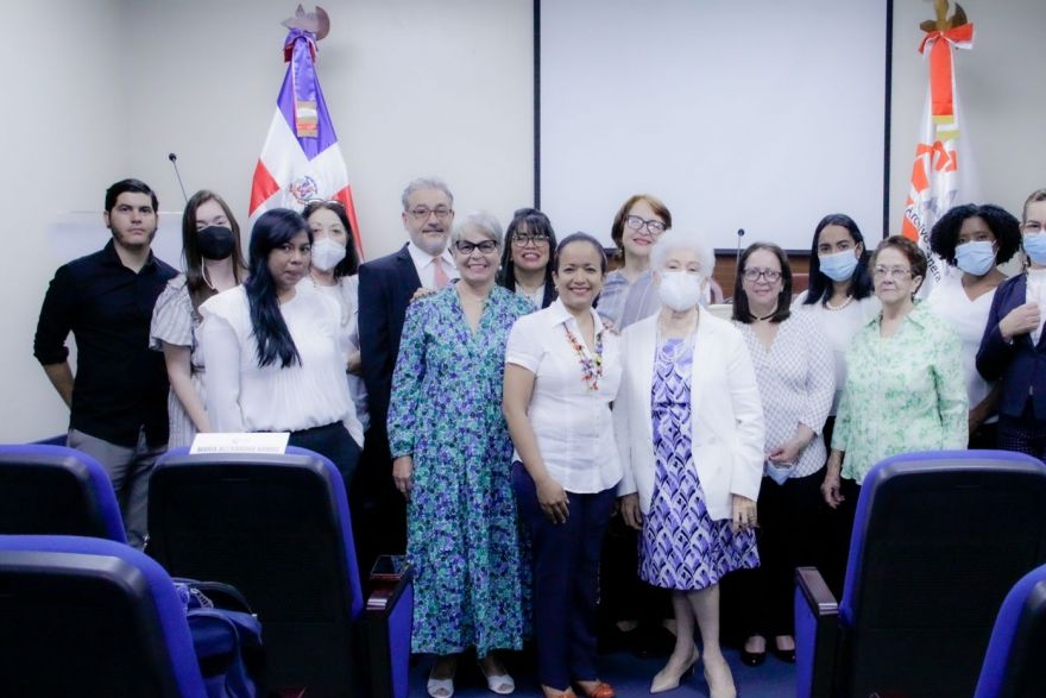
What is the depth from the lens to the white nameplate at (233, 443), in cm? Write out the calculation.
Opposite edges: (191, 444), (288, 443)
Actual size across the view ≈ 21.4 cm
Apparent size = √((288 - 191)² + (444 - 443)²) = 97 px
Focal length ≈ 810 px
Distance = focal length × actual size / apparent size = 810 × 21.4 / 97 = 178.7 cm
